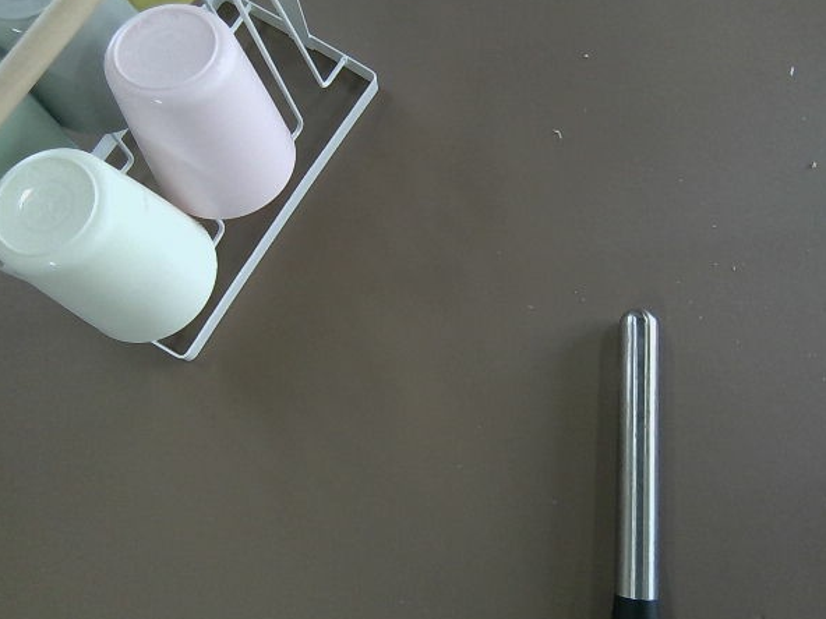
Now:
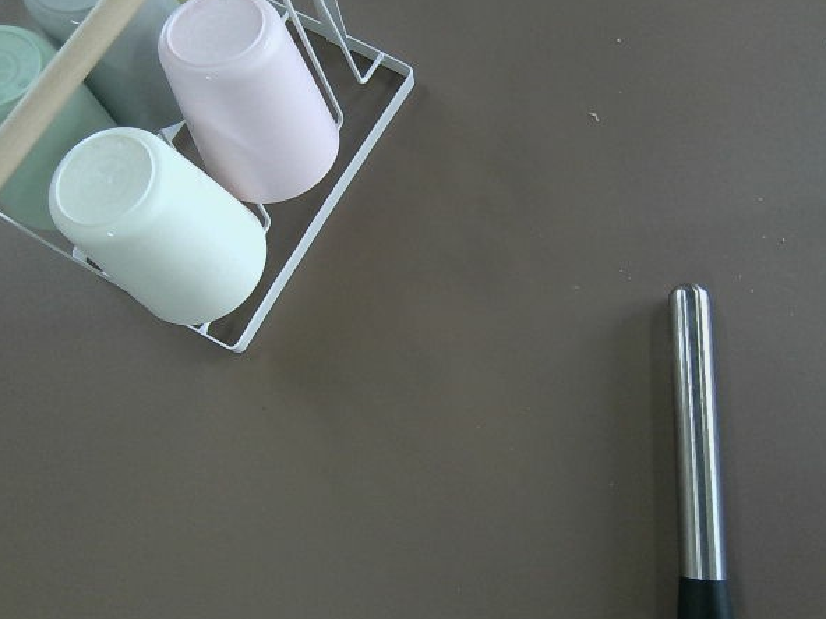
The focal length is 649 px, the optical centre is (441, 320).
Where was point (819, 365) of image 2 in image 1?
[760, 394]
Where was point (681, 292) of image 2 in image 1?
[632, 318]
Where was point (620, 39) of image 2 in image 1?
[587, 55]
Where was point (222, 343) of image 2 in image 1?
[172, 352]
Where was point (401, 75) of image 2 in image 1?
[365, 80]
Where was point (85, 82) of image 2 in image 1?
[30, 93]
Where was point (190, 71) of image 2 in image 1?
[138, 93]
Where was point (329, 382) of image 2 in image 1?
[281, 394]
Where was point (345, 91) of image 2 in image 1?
[305, 94]
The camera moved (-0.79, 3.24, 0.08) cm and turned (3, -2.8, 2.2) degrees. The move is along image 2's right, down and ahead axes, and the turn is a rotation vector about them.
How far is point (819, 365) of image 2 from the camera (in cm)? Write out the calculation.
Match in image 1: (760, 394)
Lens distortion: small
Without the rotation = (760, 394) rotated by (-3, 2.8, -2.2) degrees = (806, 418)
Parallax in y = 418 - 365 = 53 px
Pixels from centre = 418 - 320 = 98 px
Depth = (focal length · move down - pixels from centre · move ahead) / parallax = (649 · 3.24 - 98 · 0.08) / 53 = (2102.76 - 7.84) / 53 = 2094.92 / 53 = 39.5 cm
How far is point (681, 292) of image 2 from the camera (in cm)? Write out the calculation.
Match in image 1: (632, 318)
Lens distortion: small
Without the rotation = (632, 318) rotated by (-3, 2.8, -2.2) degrees = (668, 344)
Parallax in y = 344 - 292 = 52 px
Pixels from centre = 344 - 320 = 24 px
Depth = (focal length · move down - pixels from centre · move ahead) / parallax = (649 · 3.24 - 24 · 0.08) / 52 = (2102.76 - 1.92) / 52 = 2100.84 / 52 = 40.4 cm
